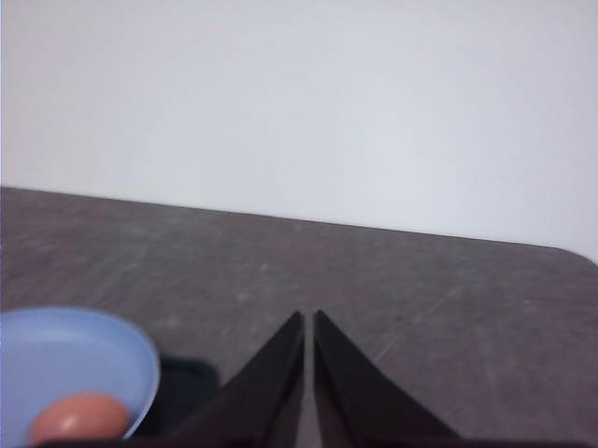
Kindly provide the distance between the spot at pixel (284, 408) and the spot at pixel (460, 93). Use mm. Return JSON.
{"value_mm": 687}

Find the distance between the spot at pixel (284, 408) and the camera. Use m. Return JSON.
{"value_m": 0.077}

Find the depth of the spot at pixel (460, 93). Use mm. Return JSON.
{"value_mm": 672}

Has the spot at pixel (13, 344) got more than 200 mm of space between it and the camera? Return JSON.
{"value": true}

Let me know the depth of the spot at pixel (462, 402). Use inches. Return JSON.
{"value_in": 15.3}

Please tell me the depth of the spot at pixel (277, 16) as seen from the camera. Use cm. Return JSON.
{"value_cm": 64.1}

